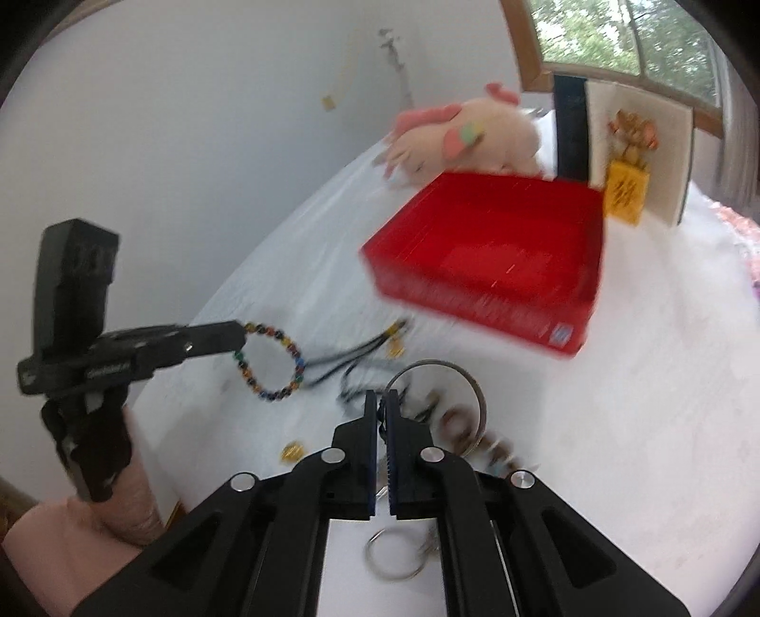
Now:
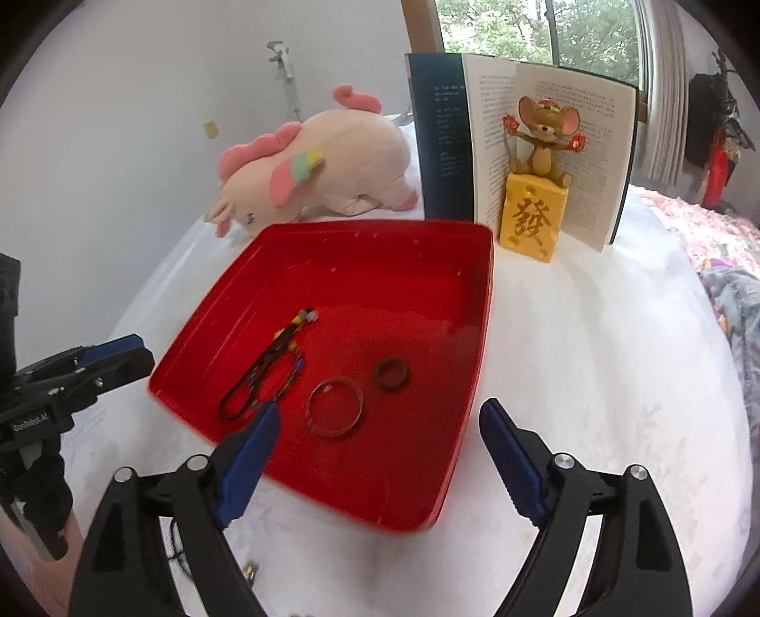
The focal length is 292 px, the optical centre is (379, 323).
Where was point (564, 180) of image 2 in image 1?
[645, 169]
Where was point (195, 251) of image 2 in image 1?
[349, 192]
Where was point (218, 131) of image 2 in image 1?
[335, 105]
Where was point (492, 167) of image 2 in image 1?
[600, 156]
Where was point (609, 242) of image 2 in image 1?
[677, 222]
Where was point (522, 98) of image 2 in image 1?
[619, 111]
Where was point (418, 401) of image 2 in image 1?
[561, 284]
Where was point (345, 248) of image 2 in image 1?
[503, 194]
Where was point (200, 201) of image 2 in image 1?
[318, 165]
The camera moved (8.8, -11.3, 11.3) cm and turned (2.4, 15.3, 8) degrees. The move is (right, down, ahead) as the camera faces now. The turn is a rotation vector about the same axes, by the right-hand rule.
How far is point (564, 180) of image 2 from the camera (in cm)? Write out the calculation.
In image 1: (645, 169)
Lens distortion: too large to triangulate
Depth ≈ 21.5 cm
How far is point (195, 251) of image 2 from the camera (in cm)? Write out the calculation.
In image 1: (349, 192)
Lens distortion: too large to triangulate
Depth ≈ 48.1 cm
